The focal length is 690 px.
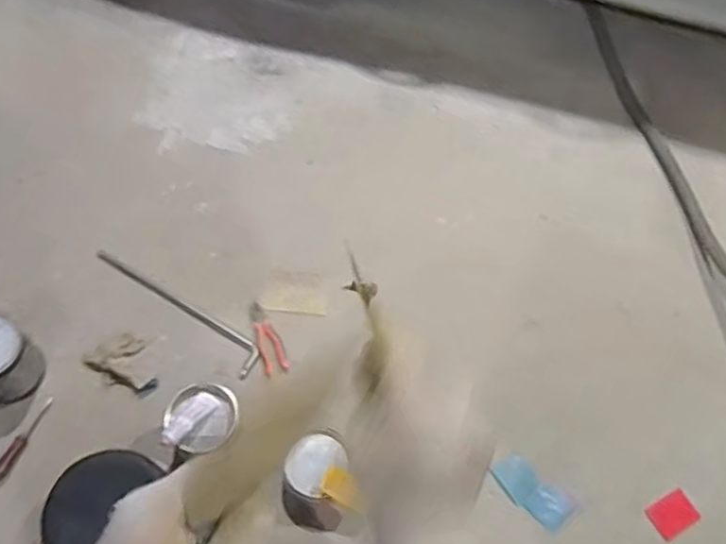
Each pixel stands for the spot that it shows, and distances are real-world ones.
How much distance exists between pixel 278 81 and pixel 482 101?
0.549 m

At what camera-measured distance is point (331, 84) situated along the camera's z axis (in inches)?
72.34

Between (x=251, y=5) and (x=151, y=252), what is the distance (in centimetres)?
82.6

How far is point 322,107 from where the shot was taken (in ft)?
5.956

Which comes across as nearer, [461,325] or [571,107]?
[461,325]

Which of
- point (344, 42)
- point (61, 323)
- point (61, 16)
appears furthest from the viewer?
point (344, 42)

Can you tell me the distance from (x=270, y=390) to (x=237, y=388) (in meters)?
0.074

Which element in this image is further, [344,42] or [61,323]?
[344,42]

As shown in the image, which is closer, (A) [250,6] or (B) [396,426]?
(B) [396,426]

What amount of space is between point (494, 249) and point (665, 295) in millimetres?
412

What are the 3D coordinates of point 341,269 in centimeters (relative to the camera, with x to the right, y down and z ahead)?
(-5.6, -0.4, 175.1)

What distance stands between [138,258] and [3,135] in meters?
0.465

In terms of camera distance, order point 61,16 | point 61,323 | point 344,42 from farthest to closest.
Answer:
point 344,42, point 61,16, point 61,323

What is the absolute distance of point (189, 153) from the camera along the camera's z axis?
173.1 cm

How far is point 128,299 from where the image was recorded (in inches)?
66.43

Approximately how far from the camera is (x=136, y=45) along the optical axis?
190.7cm

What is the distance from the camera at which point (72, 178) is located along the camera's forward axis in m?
1.671

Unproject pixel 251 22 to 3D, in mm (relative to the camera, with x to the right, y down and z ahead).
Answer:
(-328, -728, 2041)

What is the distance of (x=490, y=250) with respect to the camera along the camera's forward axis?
5.880ft

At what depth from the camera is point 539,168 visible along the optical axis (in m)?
1.829

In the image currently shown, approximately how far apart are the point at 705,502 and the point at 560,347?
45.2 cm

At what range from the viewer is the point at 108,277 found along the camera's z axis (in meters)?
1.675

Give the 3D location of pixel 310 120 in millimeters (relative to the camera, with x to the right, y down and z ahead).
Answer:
(-139, -391, 1803)
